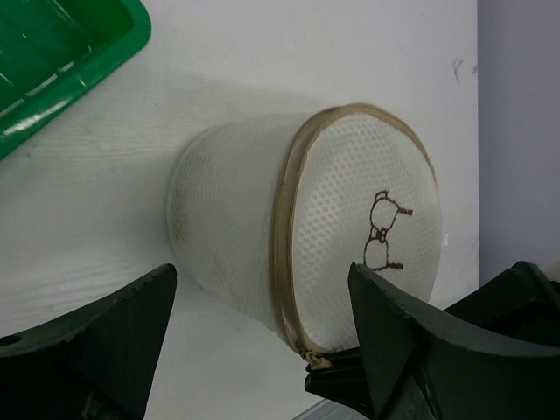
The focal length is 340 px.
Q1. sideways move needed to align with the laundry bag at (284, 199)? In centimeters, please. Just the number. Positive means right.
A1. +0.8

Q2. Robot, how far are your fingertips from the green tray at (61, 45)? In centimeters, please. Just the number.
A2. 20.6

Q3. How far ahead of the fingertips is the laundry bag at (284, 199), measured along the gripper's pointing direction? In centimeters, please. Just the number.
A3. 3.8

